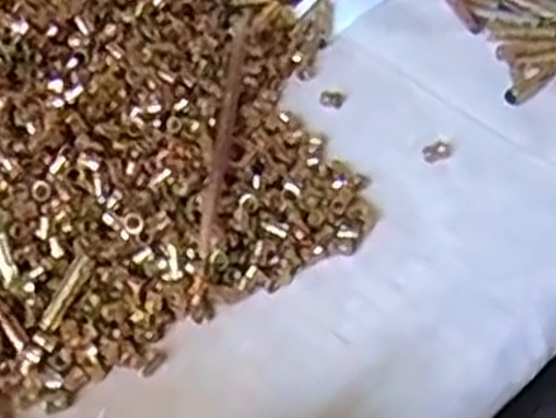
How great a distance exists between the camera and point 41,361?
17.17 inches

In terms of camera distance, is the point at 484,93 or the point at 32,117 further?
the point at 484,93

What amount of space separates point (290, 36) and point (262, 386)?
0.233 m

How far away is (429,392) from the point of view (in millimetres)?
427

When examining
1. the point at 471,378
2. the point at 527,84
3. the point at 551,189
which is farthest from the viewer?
the point at 527,84

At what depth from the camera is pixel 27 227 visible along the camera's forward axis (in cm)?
45.4

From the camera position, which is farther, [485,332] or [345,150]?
[345,150]

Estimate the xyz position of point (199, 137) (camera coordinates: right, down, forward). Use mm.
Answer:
(-40, -37, 495)

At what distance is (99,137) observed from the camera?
47.7 centimetres

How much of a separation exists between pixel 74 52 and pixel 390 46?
197mm

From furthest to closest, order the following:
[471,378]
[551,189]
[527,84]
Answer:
[527,84] > [551,189] > [471,378]

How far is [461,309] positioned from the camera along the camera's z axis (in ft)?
1.487

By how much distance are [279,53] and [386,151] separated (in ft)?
0.309

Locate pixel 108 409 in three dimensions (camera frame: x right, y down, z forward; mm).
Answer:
(-76, 90, 428)

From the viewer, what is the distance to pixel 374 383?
431 millimetres

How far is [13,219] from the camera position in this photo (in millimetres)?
454

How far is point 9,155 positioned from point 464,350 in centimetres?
23.0

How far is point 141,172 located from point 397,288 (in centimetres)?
13.7

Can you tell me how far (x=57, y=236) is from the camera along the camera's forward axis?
1.495 feet

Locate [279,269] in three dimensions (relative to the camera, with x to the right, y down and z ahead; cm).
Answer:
(0.1, 2.9, 47.1)

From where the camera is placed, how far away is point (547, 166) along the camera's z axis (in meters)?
0.514

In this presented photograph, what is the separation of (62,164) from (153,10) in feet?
0.379

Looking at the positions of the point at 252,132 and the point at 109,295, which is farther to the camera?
the point at 252,132
